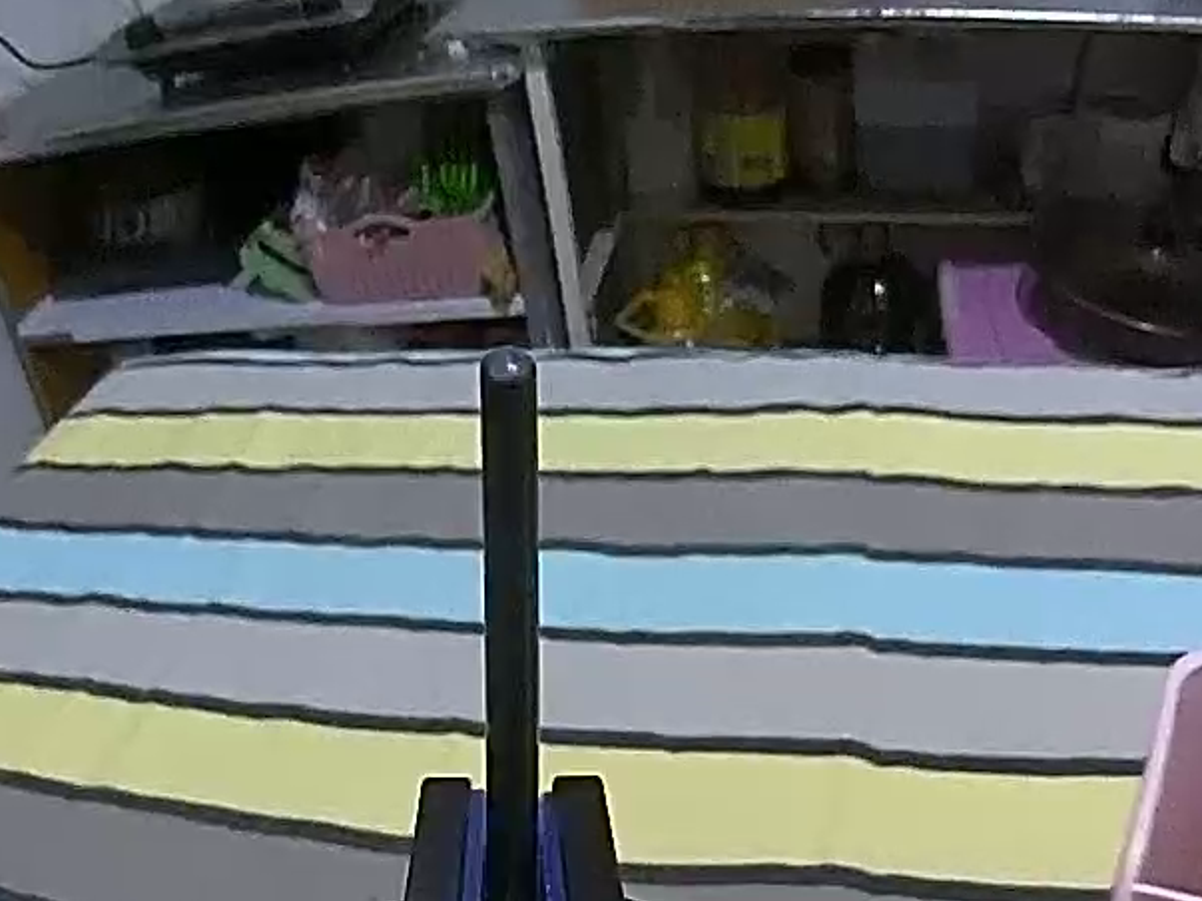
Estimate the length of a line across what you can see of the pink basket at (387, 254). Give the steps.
Actual size ≈ 21.9 cm
Edge pixels: (310, 261), (506, 254)
Size in pixels = √((506 - 310)² + (261 - 254)²) = 196 px
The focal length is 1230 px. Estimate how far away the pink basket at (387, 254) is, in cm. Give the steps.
Depth = focal length · actual size / size in pixels = 1230 · 21.9 / 196 = 137.4 cm
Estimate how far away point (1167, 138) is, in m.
1.30
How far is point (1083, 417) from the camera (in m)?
0.50
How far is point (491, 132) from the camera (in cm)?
120.6
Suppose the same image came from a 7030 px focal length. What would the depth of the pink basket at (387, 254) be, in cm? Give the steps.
Depth = focal length · actual size / size in pixels = 7030 · 21.9 / 196 = 785.5 cm
